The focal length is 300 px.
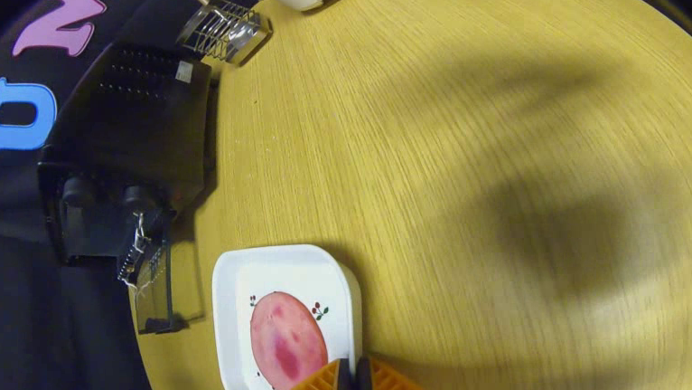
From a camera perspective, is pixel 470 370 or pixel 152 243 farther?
pixel 152 243

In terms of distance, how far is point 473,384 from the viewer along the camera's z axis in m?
0.113

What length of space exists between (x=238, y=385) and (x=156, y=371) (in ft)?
1.670

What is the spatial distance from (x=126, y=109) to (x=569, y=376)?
16.83 inches

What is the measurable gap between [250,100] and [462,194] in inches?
9.79

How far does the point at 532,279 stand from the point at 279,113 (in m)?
0.235

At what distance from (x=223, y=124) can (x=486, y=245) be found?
321 millimetres

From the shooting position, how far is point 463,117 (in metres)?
0.141

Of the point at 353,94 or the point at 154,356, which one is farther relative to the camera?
the point at 154,356

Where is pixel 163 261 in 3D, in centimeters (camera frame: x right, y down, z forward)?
(-21.5, 7.9, 29.0)

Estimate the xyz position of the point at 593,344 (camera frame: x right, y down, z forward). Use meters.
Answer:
(0.111, 0.069, 0.079)

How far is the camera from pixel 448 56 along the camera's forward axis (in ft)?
0.494

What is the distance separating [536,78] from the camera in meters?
0.116

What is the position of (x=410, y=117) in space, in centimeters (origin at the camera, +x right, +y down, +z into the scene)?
(3.6, -5.2, 16.3)

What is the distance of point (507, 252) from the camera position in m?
0.118

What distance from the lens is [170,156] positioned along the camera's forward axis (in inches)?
10.43

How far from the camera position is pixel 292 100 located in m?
0.240

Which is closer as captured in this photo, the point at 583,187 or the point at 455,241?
the point at 583,187

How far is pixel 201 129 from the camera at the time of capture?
12.49 inches

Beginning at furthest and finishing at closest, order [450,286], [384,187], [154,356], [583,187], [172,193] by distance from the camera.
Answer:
1. [154,356]
2. [172,193]
3. [384,187]
4. [450,286]
5. [583,187]

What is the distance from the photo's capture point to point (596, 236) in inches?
3.58

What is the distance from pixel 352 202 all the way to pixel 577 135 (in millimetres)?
135

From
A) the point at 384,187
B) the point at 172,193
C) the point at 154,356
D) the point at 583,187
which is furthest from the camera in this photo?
the point at 154,356
